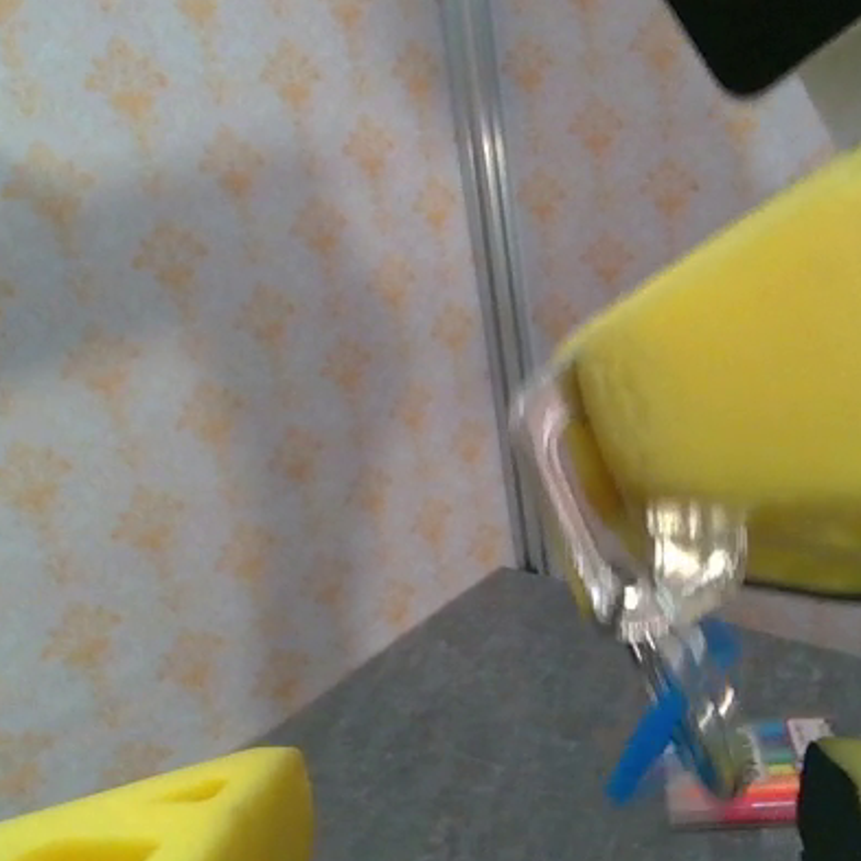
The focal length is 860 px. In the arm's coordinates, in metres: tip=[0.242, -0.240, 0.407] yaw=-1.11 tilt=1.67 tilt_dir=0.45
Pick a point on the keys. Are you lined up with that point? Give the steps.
Keys: pixel (695, 564)
Going straight down, the gripper lands: below the picture
Offset right in the picture: about 0.015 m
Offset up in the picture: about -0.008 m, ignoring height (the point only appears above the landing spot because of the viewpoint)
Picture right, in the arm's axes = (cos(yaw), sin(yaw)) = (cos(-1.11), sin(-1.11)) = (0.445, -0.896)
Picture up, in the arm's axes = (-sin(yaw), cos(yaw)) = (0.896, 0.445)
Move = offset right * picture right + offset up * picture up = 0.015 * (0.445, -0.896) + (-0.008) * (0.896, 0.445) = (0.000, -0.017) m
Target = tip + move = (0.242, -0.240) + (0.000, -0.017) = (0.242, -0.257) m
Length of the move = sqrt(0.000^2 + (-0.017)^2) = 0.017 m
Lined up (within 0.02 m)? 0.017 < 0.02, so yes
